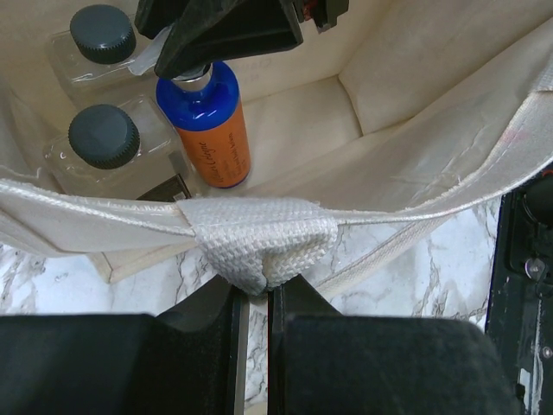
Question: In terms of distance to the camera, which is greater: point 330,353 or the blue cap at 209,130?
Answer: blue cap at 209,130

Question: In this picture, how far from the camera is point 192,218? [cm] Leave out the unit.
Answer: 8.7

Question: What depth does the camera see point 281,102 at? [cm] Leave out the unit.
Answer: 41.0

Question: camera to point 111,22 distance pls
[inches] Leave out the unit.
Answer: 8.2

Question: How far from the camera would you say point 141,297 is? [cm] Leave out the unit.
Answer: 33.7

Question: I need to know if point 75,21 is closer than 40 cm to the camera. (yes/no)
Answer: Yes

